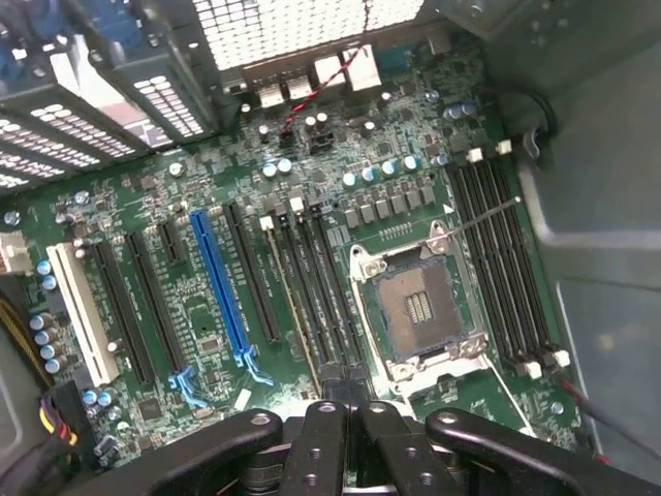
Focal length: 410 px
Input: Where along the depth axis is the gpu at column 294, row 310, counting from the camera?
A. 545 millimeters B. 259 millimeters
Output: B. 259 millimeters
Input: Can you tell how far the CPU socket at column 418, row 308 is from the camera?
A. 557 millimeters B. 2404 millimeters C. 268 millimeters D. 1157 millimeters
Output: C. 268 millimeters
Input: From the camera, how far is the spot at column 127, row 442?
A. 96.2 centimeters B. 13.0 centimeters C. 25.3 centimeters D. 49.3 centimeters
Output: C. 25.3 centimeters
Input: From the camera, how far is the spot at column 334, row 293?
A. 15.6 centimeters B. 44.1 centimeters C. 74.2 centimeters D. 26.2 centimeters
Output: D. 26.2 centimeters
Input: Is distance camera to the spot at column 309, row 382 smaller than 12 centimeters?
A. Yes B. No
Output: B. No
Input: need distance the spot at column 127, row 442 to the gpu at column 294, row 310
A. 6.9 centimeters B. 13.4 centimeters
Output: B. 13.4 centimeters
